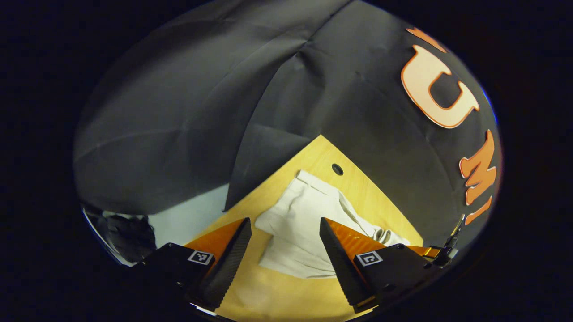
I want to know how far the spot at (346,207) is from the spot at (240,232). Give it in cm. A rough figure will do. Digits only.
30
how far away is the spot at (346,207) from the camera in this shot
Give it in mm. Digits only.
329
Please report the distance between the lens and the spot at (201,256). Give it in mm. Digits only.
64
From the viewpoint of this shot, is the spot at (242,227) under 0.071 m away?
No
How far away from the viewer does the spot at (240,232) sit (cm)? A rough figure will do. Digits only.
11
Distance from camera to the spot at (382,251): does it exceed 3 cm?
Yes
